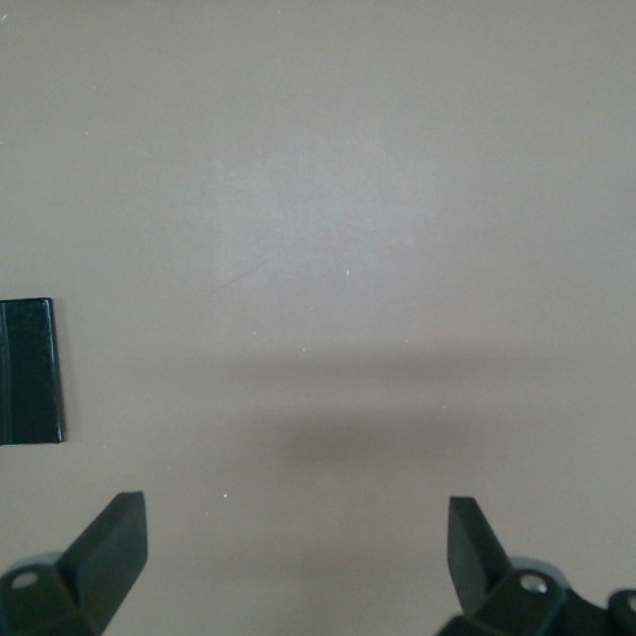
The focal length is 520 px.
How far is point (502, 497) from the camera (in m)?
0.565
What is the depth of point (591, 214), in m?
0.537
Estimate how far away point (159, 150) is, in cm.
53.3
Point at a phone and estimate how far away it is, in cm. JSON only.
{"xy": [23, 369], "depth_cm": 55.1}
